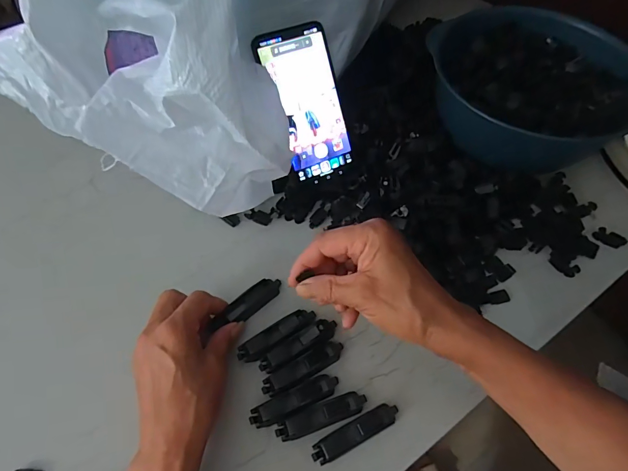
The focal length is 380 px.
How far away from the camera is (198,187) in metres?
0.306

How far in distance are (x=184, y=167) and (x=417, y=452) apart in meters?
0.290

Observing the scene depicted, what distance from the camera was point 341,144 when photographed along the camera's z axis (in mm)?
425

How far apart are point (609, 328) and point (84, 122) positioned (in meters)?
1.092

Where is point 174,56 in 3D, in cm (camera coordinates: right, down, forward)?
(-9.5, -12.2, 26.1)

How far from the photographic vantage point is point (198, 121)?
313 mm

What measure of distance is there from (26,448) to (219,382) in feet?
0.564

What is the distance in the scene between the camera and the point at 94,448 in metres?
0.317

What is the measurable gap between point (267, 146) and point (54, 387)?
28.0 centimetres

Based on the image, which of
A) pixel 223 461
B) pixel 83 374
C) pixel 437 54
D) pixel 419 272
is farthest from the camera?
pixel 437 54

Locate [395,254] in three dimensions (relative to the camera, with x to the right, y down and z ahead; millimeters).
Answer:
(54, 13, 256)

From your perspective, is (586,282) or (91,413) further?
(586,282)

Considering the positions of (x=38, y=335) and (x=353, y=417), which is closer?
(x=353, y=417)

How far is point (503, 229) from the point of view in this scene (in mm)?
395

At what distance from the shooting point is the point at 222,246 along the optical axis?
398 millimetres

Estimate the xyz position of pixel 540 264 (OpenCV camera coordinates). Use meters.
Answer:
(0.229, 0.029, 0.387)

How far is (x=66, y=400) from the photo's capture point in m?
0.331

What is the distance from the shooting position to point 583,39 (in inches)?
17.02

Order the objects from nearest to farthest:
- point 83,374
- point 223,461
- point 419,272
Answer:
point 419,272 → point 223,461 → point 83,374

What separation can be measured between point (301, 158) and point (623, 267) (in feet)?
1.136

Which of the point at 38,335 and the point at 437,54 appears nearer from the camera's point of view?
the point at 38,335

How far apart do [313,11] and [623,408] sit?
0.415 meters

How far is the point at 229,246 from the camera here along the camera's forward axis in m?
0.398
